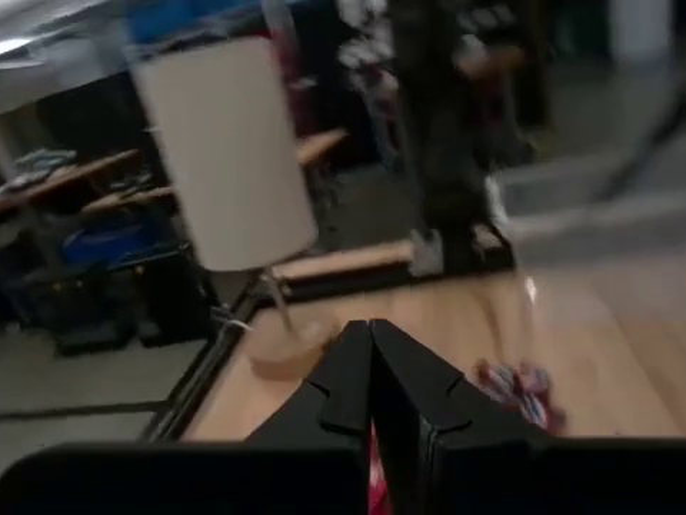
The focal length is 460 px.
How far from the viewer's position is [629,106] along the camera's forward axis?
3.344 m

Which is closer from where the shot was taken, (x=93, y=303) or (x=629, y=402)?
(x=629, y=402)

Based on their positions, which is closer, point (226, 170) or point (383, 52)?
point (383, 52)

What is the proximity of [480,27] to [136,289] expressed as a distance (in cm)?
248.1

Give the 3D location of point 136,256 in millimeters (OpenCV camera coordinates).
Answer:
(-1156, -4, 2532)

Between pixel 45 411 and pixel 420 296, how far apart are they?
2.448 meters

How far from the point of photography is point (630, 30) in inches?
155.69

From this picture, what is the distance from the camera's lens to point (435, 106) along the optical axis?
594 mm

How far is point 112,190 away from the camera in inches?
134.51

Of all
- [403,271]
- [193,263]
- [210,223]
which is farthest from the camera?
[193,263]

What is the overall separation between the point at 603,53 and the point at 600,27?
209mm

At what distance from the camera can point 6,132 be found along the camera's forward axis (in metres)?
3.834

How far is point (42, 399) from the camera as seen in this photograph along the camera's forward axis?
244.7cm

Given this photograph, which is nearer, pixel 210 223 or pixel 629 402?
pixel 629 402

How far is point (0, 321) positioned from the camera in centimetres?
354.8

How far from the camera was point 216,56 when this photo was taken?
0.472 meters

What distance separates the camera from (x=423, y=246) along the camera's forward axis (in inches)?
32.82

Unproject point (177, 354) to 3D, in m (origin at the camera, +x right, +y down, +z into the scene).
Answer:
(-0.921, 0.538, 2.530)

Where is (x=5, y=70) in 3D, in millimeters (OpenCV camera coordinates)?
(-2958, -1633, 3888)

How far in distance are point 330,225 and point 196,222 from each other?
10.548ft

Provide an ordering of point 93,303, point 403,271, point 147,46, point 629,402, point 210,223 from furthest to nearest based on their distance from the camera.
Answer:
point 147,46, point 93,303, point 403,271, point 210,223, point 629,402

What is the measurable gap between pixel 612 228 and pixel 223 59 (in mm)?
444

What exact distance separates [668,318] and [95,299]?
285.1 centimetres
